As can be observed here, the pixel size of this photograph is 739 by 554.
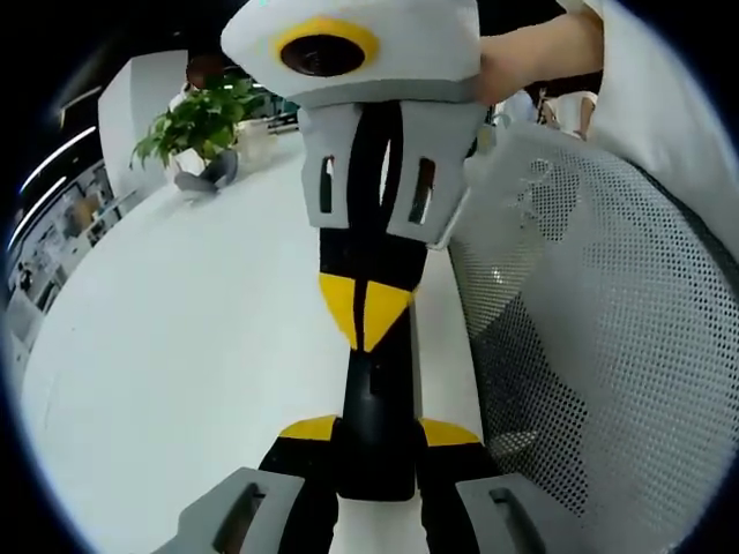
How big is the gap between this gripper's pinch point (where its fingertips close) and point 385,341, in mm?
30

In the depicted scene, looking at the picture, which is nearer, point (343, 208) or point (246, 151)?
point (343, 208)

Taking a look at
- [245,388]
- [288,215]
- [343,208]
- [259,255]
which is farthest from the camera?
[288,215]

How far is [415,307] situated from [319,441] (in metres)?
0.126

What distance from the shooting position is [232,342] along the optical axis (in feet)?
0.528

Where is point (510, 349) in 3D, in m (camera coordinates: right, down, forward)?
(0.096, 0.039, 0.162)

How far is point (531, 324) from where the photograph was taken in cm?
15.2

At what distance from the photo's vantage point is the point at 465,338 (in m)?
0.164

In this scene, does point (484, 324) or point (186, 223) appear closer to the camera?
point (484, 324)

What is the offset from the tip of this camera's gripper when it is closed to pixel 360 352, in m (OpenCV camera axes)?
(-0.010, -0.018, 0.013)

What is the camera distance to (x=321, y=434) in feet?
0.264

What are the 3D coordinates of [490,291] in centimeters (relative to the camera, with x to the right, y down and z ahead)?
(9.3, -0.4, 19.6)

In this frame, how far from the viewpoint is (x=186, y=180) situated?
33.5 cm

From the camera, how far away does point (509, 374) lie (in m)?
0.155

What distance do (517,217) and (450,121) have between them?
145mm

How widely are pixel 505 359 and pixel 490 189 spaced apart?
0.536ft

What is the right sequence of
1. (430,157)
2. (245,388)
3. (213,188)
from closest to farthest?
(430,157) → (245,388) → (213,188)

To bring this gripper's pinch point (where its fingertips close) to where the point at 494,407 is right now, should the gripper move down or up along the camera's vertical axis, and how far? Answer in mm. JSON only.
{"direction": "down", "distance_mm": 29}

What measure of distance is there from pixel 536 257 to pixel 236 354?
237mm

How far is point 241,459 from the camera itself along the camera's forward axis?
102 mm

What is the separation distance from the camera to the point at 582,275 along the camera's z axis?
118 mm

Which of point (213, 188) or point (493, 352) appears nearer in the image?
point (493, 352)

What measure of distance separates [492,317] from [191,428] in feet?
0.801

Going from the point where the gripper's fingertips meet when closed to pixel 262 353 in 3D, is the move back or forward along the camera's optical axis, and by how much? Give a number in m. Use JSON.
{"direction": "forward", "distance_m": 0.031}

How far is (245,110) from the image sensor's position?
41.6 centimetres

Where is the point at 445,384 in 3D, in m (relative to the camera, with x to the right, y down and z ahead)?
(0.039, 0.054, 0.140)

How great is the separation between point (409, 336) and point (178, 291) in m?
0.249
